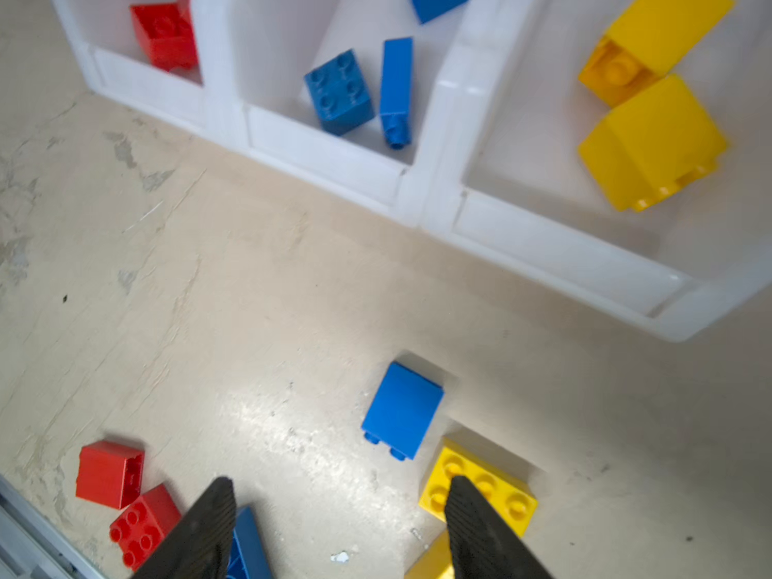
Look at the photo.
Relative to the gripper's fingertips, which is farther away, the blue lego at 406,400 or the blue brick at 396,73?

the blue brick

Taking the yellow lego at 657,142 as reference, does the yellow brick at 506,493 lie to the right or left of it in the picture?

left

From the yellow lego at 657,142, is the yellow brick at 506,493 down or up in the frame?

down

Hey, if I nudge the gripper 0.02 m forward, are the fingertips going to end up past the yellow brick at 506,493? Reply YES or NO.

NO

